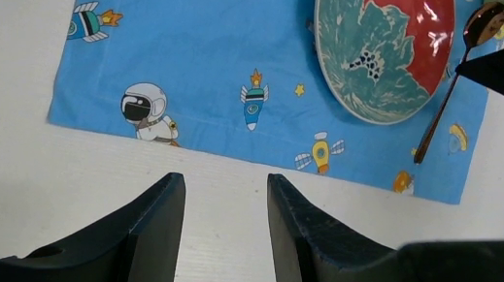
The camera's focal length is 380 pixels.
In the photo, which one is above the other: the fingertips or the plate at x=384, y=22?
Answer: the plate at x=384, y=22
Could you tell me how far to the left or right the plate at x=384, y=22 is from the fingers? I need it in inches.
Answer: 6.5 right
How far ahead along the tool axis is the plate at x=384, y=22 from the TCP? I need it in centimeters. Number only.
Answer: 27.6
